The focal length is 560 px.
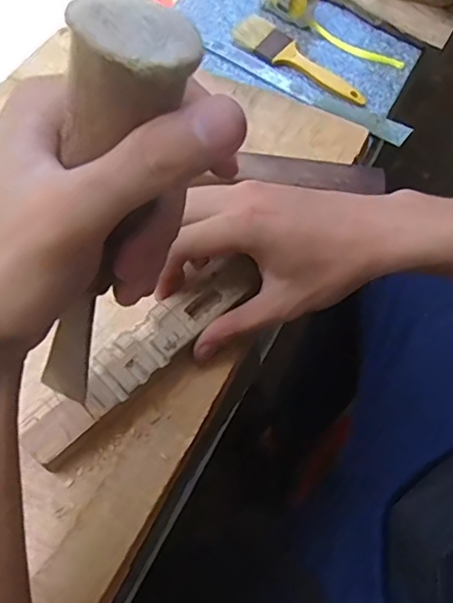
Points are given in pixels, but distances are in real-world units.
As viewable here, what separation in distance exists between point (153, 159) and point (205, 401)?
0.210 m

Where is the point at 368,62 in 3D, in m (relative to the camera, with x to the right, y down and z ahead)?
(0.169, -0.283, 0.634)

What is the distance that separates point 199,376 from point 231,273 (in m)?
0.066

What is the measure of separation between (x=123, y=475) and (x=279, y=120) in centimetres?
28.2

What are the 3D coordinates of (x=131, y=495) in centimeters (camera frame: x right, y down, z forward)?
(-5.1, 10.4, 31.2)

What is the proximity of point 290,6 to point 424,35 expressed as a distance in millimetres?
166

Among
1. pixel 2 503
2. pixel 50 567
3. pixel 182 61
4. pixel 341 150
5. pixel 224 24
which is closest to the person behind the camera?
pixel 182 61

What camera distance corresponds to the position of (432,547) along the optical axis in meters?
0.430

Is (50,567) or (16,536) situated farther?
(50,567)

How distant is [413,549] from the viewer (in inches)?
17.52

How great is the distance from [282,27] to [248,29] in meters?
0.046

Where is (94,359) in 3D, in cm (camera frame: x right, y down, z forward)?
(-7.5, 3.3, 33.1)

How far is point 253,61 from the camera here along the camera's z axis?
2.052 ft

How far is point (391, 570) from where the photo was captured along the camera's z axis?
1.503 feet

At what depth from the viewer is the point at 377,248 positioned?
0.997ft

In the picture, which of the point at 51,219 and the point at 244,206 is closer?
the point at 51,219

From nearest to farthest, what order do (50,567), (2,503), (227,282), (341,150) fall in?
1. (2,503)
2. (50,567)
3. (227,282)
4. (341,150)

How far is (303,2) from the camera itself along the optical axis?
0.618m

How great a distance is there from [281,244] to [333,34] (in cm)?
46.9

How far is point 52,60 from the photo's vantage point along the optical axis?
44.5 cm

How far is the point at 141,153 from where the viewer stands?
15.4cm

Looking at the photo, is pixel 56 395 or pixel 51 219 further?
pixel 56 395

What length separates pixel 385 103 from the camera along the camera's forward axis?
610 millimetres
